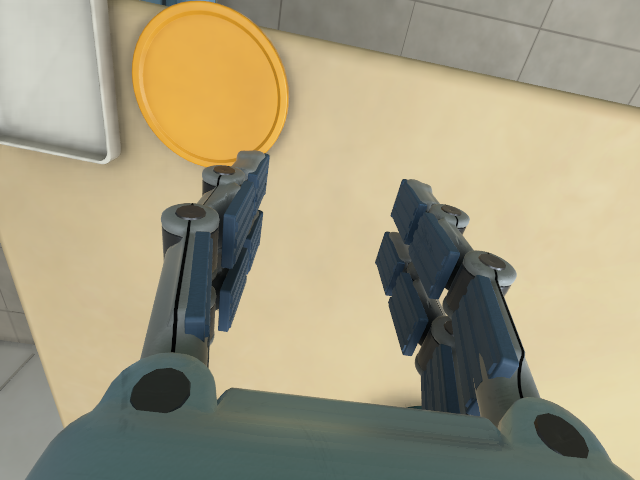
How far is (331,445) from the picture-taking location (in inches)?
1.77

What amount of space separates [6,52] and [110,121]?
0.076m

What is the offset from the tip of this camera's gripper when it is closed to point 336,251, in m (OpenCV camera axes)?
(0.011, 0.014, 0.152)

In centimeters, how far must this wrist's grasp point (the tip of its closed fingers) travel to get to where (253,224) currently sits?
3.3

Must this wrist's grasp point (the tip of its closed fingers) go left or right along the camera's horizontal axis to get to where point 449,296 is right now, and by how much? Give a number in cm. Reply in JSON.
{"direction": "right", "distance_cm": 3.7}

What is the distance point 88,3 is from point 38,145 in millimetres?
105

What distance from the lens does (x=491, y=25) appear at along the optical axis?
92.5 cm

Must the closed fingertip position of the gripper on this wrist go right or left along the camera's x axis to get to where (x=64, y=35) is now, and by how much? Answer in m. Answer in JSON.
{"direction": "left", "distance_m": 0.168}

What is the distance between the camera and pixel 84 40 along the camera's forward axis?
221 millimetres

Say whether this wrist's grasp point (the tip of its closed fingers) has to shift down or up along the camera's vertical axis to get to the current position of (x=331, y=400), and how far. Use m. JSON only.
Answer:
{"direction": "down", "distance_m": 0.030}

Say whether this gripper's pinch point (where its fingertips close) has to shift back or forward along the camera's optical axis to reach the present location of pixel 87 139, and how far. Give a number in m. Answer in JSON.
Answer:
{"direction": "forward", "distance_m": 0.104}

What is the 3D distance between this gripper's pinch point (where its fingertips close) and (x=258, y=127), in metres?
0.129

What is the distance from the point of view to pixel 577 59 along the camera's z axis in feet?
3.151

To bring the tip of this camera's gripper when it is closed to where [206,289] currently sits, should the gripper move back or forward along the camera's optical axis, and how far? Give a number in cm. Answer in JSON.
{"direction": "back", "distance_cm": 7.9}

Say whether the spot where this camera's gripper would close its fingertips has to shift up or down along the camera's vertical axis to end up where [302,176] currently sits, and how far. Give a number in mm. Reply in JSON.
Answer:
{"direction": "up", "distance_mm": 46}

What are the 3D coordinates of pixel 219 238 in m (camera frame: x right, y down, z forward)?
(-0.033, 0.000, 0.111)

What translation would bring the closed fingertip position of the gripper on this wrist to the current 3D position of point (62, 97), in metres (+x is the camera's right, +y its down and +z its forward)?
(-0.183, -0.096, 0.090)

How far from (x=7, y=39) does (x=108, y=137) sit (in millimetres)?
83

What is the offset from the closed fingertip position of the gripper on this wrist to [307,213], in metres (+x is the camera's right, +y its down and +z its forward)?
(-0.014, -0.018, 0.134)

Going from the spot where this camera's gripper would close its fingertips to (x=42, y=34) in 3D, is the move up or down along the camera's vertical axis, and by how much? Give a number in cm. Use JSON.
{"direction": "up", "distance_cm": 12.9}
